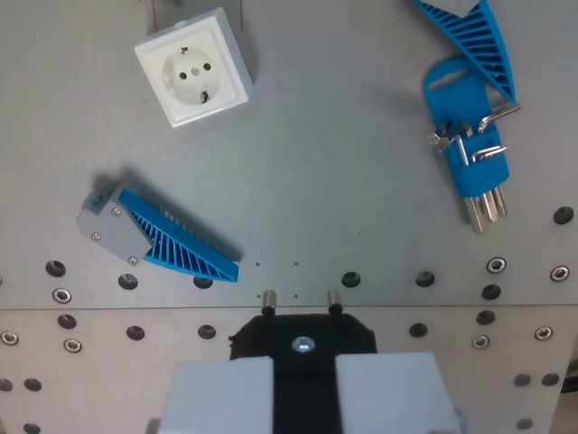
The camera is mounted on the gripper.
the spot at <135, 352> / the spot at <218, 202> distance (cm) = 19.1
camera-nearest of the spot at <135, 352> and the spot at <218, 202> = spot at <218, 202>
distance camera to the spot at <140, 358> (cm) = 55.9
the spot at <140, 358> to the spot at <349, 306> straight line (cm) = 22.0
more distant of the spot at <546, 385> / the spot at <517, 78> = spot at <546, 385>
